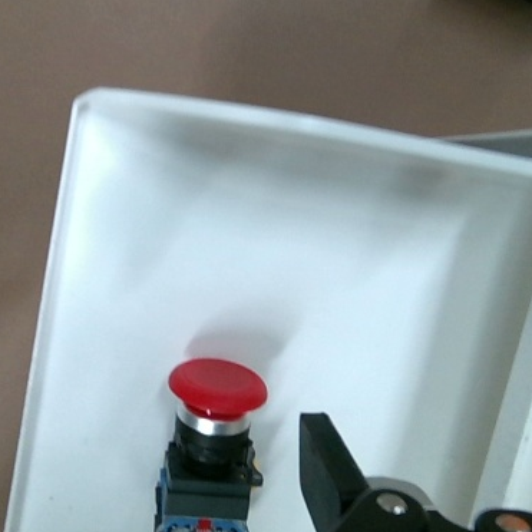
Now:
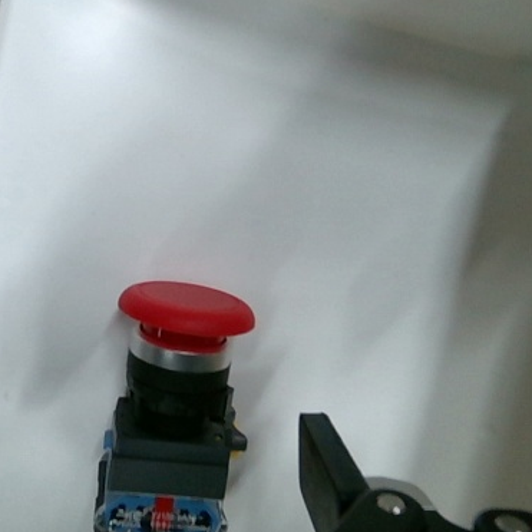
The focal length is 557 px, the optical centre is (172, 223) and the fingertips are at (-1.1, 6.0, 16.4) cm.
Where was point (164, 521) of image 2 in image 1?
out of view
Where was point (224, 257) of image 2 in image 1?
[245, 338]
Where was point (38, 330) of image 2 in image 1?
[107, 393]
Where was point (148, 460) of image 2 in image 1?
[193, 493]
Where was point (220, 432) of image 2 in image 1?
[243, 471]
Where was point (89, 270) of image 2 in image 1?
[145, 350]
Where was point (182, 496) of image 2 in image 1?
[217, 518]
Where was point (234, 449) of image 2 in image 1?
[254, 485]
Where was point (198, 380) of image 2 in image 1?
[227, 440]
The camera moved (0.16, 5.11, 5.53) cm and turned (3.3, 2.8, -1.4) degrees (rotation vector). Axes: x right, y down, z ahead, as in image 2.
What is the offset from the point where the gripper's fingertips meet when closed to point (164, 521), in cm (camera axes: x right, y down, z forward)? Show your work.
In image 1: out of view, so can't triangulate
Estimated depth ≈ 14.5 cm
Right of the camera = (x - centre x) * depth / focal length = (164 - 172) * 14.5 / 557 = -0.2 cm
Down from the camera = (y - centre y) * depth / focal length = (521 - 223) * 14.5 / 557 = 7.8 cm
From the fingertips = (right, down, depth) - fingertips = (-0.2, 7.8, 14.5) - (-1.1, 6.0, 16.4) = (0.9, 1.8, -1.9) cm
Is that point where the fingertips would close? maybe
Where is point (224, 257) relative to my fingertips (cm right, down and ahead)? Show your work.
In image 1: (245, 338)
Lens distortion: small
Corrected for the turn = (245, 338) rotated by (-3.3, -2.8, 1.4) degrees = (215, 373)
Disparity in y = 373 - 257 = 116 px
Pixels from centre = 373 - 223 = 150 px
Depth = (focal length * move down - pixels from centre * move ahead) / disparity = (557 * 5.11 - 150 * 5.53) / 116 = (2846.27 - 829.5) / 116 = 2016.77 / 116 = 17.4 cm
Right of the camera = (x - centre x) * depth / focal length = (224 - 172) * 17.4 / 557 = 1.6 cm
Down from the camera = (y - centre y) * depth / focal length = (257 - 223) * 17.4 / 557 = 1.1 cm
From the fingertips = (right, down, depth) - fingertips = (1.6, 1.1, 17.4) - (-1.1, 6.0, 16.4) = (2.7, -4.9, 1.0) cm
Is that point where the fingertips would close? no
